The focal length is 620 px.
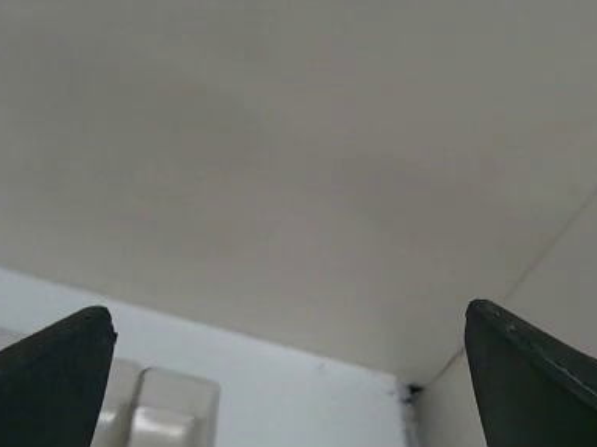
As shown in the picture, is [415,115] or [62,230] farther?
[62,230]

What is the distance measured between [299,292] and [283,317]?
1.84 inches

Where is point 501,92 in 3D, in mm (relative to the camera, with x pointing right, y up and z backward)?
(186, 120, -561)

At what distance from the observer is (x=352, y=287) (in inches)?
28.14

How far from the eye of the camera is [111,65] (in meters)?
0.542

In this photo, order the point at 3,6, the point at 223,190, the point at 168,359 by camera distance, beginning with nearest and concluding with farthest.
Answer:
the point at 3,6, the point at 223,190, the point at 168,359

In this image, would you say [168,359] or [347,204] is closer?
[347,204]

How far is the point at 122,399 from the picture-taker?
0.630 metres

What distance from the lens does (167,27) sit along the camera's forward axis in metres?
0.522

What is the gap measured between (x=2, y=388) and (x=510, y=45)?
1.732ft

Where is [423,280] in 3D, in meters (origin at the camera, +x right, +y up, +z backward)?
(0.144, -0.066, -0.706)

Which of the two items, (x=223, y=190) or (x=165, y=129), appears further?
(x=223, y=190)

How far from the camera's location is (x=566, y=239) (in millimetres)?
663

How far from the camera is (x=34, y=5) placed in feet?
1.669

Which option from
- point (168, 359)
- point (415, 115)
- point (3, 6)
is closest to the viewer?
point (3, 6)

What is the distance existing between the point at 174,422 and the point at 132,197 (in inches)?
9.38

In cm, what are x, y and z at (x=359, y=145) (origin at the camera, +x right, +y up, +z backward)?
(5.9, 7.5, -59.5)

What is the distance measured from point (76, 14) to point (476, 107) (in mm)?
360

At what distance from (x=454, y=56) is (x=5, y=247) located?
1.658 feet

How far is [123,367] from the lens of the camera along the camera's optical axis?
2.070 ft

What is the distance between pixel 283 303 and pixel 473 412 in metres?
0.263

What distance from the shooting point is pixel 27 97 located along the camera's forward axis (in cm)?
55.9

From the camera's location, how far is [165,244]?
671 mm
